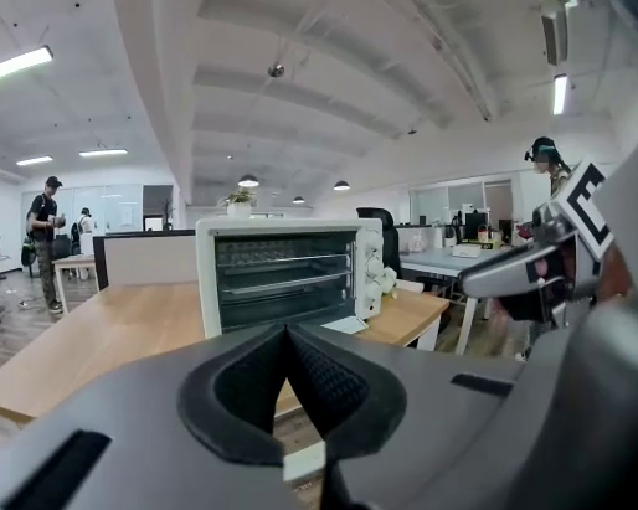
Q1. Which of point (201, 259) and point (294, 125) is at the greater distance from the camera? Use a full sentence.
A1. Measured from the camera, the farther of point (201, 259) and point (294, 125) is point (294, 125).

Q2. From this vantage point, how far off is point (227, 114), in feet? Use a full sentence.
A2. The depth at point (227, 114) is 9.8ft.

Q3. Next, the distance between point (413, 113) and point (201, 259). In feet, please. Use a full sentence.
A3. Going straight from point (413, 113) to point (201, 259) covers 17.0ft.

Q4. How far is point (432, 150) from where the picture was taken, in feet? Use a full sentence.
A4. Measured from the camera, point (432, 150) is 13.7ft away.

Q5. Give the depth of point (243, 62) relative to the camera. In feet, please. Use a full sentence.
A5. The distance between the lens and point (243, 62) is 6.0ft.

